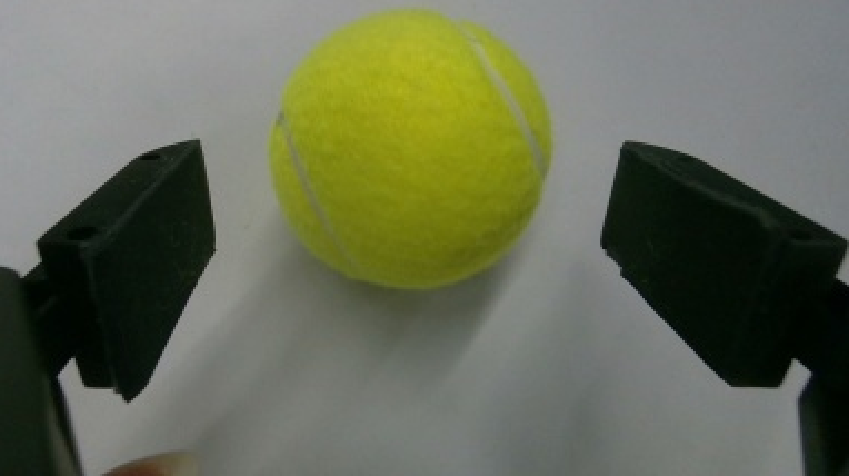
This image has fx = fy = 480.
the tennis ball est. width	2 inches.
